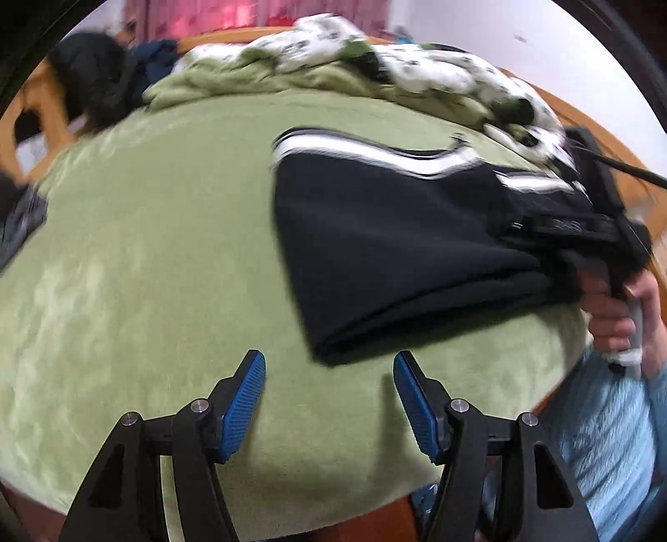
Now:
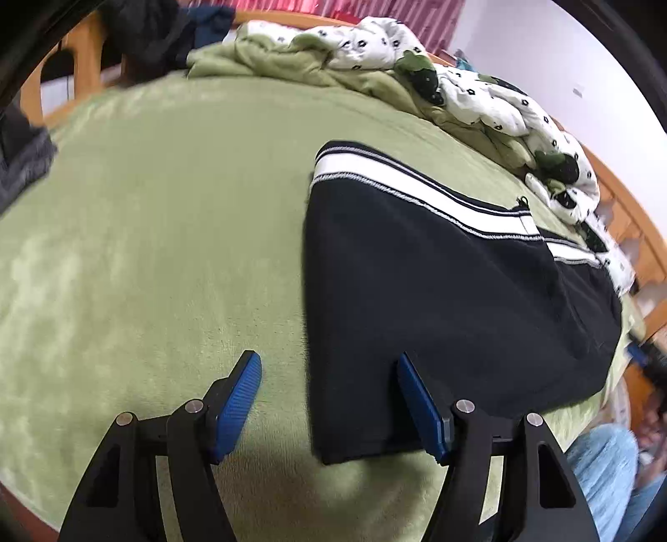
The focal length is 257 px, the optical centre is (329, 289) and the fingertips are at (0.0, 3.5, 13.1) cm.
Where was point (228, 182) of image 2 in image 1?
[210, 190]
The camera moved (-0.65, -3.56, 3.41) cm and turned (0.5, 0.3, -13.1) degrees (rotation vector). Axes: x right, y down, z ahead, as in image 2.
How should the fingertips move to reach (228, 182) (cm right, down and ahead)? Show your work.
Same point in image 1: (210, 190)
Lens distortion: too large to triangulate
Depth by eye ≈ 20.1 cm
Right of the camera ≈ -8.9 cm
Down from the camera ≈ -9.5 cm
From the fingertips = (right, down, depth) - fingertips = (-8.9, -9.5, 20.1) - (0.0, 3.5, 13.1) = (-8.9, -13.0, 7.0) cm
Is that point where the fingertips would close? no
